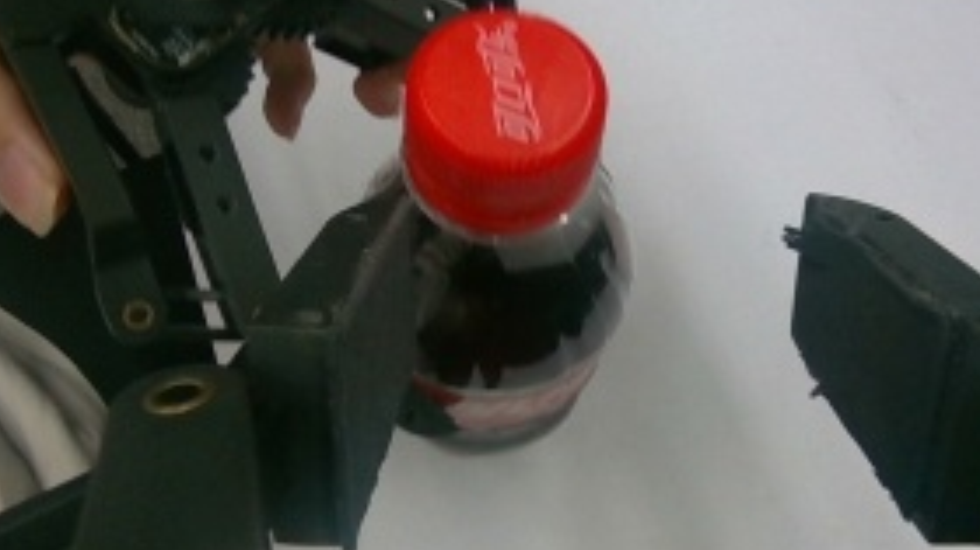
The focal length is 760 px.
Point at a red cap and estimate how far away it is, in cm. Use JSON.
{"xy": [505, 82], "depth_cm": 11.5}
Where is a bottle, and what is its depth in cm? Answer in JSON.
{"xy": [519, 250], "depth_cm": 12.9}
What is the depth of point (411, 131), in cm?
11.6
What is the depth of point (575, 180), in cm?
11.9
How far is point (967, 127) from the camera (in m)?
0.35
